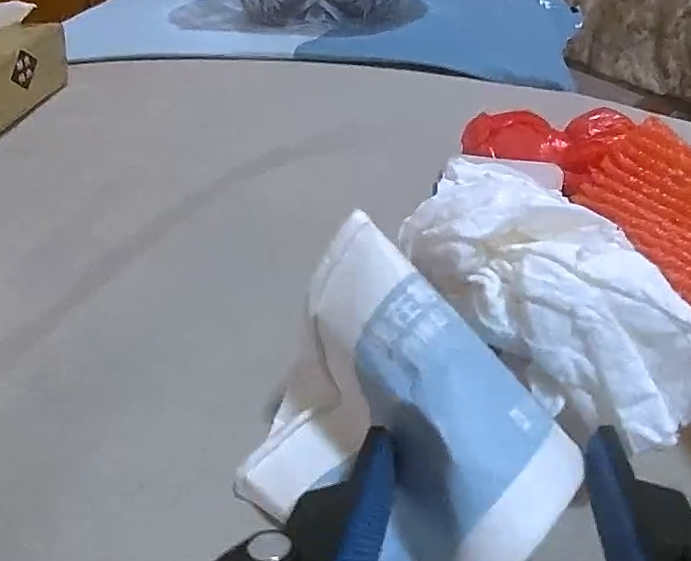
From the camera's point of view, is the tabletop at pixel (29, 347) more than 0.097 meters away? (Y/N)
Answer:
Y
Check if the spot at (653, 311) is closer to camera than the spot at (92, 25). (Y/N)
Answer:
Y
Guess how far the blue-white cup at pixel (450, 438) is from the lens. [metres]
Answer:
0.104 meters
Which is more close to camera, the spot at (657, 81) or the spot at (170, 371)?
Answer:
the spot at (170, 371)
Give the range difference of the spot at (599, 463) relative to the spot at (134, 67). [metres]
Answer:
-0.328 meters
